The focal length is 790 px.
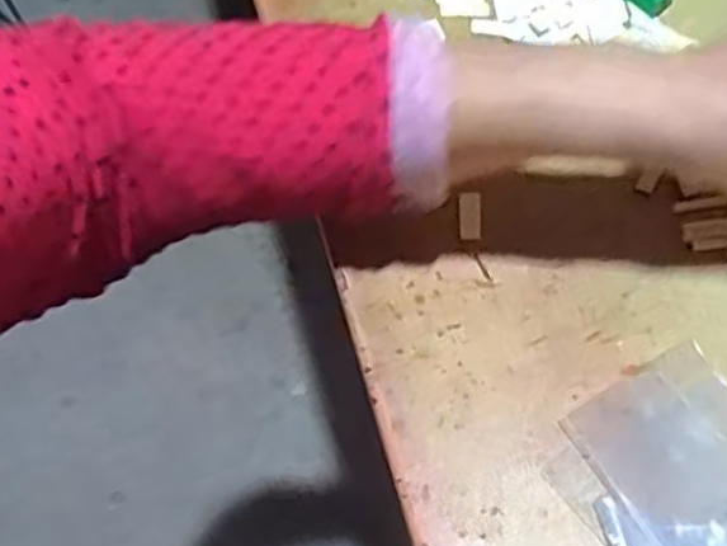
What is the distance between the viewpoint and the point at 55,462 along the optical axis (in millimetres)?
1102

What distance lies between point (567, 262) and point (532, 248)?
20 mm

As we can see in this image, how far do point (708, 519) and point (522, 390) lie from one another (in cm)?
10.3

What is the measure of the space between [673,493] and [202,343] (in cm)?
91.8

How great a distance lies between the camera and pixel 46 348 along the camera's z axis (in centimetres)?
116.6

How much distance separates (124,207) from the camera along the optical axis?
1.101 ft

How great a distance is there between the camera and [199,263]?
1.197 meters

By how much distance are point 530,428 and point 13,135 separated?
0.746 ft

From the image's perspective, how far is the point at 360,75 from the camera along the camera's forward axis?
31.8 cm

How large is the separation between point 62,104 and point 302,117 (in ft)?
0.270

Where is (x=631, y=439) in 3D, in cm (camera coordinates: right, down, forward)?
(12.3, 7.7, 34.2)

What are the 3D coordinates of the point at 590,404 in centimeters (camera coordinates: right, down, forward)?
(10.7, 6.2, 35.3)

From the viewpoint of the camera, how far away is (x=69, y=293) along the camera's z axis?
351 millimetres

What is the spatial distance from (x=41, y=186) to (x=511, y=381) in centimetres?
20.5

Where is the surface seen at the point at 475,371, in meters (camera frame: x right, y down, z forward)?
(0.054, 0.048, 0.369)

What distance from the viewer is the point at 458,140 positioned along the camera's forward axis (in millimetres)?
324

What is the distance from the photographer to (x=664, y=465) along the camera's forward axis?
1.098ft

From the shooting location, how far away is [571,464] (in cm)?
33.9
